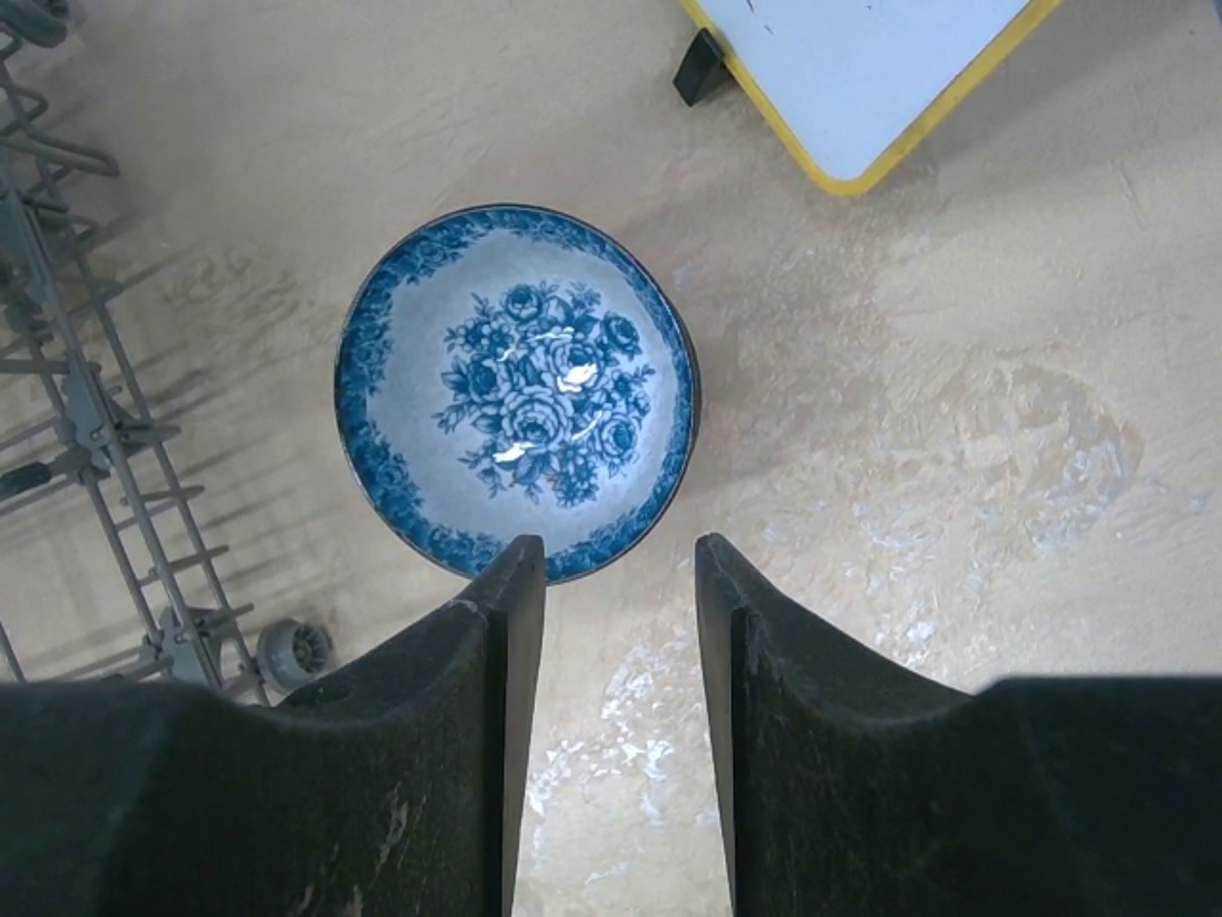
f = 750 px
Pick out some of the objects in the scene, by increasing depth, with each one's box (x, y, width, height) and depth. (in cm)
whiteboard with yellow frame: [682, 0, 378, 195]; 25.1 cm
blue floral bowl: [334, 204, 367, 379]; 27.7 cm
gray dish rack: [0, 21, 330, 682]; 29.4 cm

